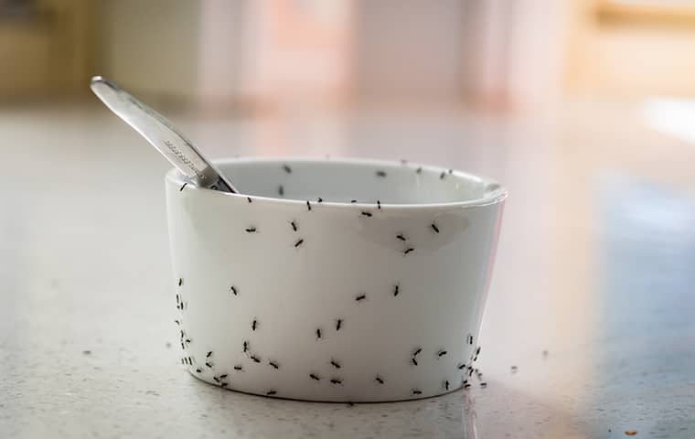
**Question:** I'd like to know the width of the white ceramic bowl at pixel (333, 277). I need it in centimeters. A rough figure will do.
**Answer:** About 9cm.

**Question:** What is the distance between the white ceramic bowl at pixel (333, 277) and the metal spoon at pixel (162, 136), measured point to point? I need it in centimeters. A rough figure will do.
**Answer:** About 6cm.

